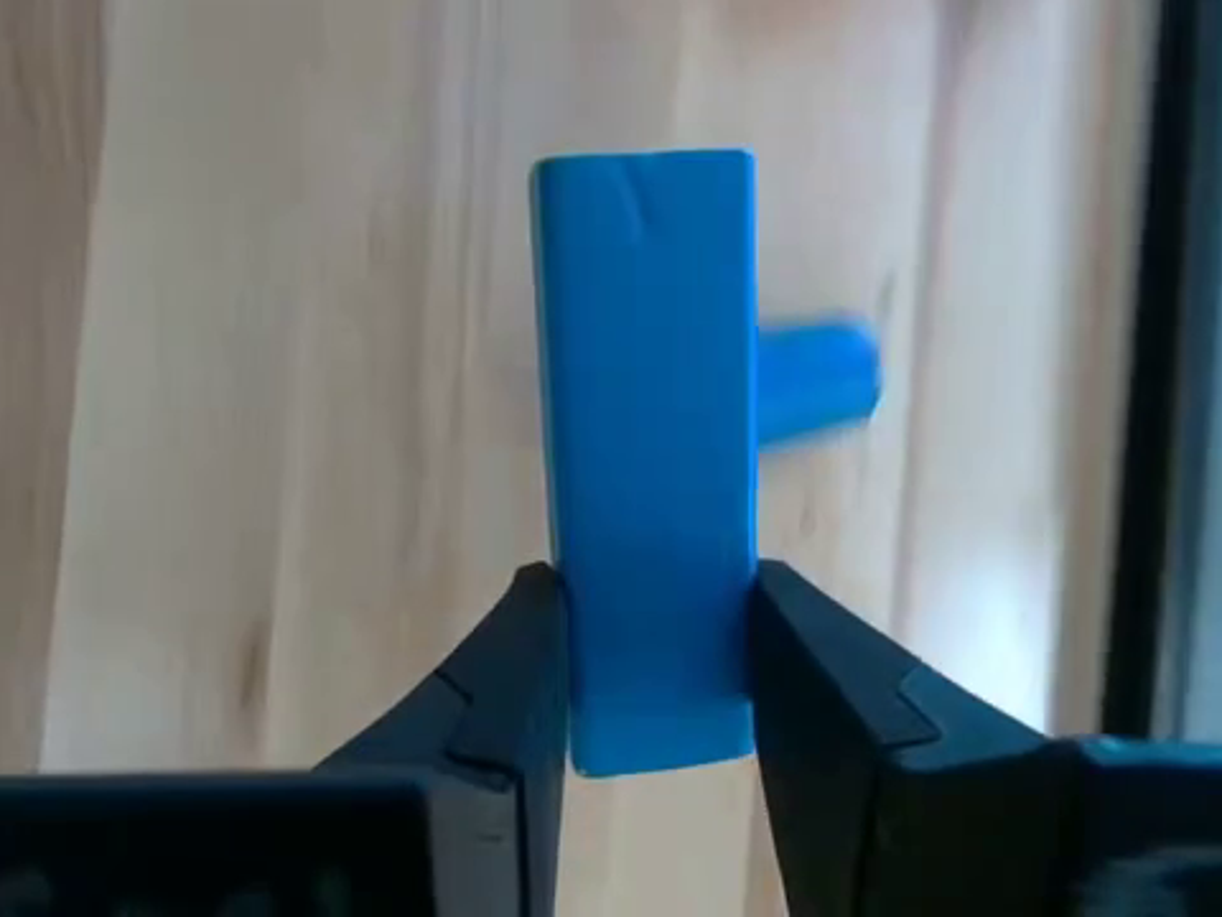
the blue bar at (642, 215) width (real) (centimeters): 2.5
the blue bar at (642, 215) actual length (centimeters): 7.4
